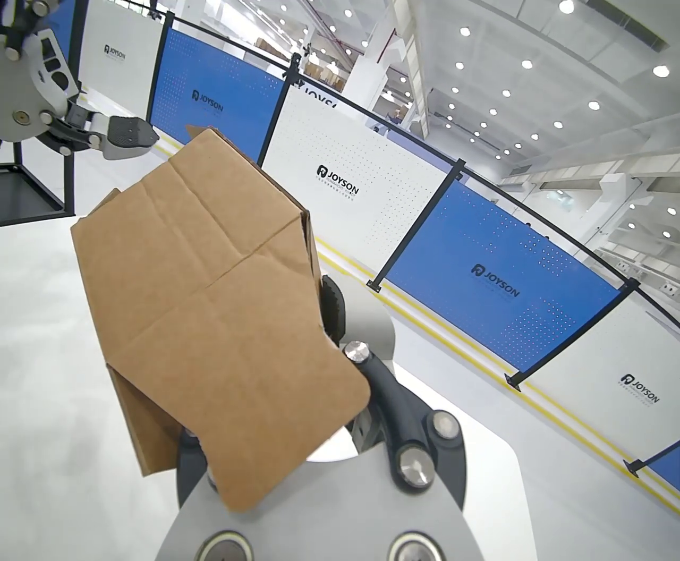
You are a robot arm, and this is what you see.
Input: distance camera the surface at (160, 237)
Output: 8.8 centimeters
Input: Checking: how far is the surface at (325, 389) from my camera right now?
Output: 6.2 centimeters
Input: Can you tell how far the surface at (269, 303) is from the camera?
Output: 7.4 centimeters
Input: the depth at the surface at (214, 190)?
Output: 9.5 centimeters
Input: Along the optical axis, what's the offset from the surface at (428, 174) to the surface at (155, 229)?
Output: -160.3 centimeters
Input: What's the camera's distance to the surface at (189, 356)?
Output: 6.8 centimeters
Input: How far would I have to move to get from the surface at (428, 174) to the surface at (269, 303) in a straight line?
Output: 187.5 centimeters
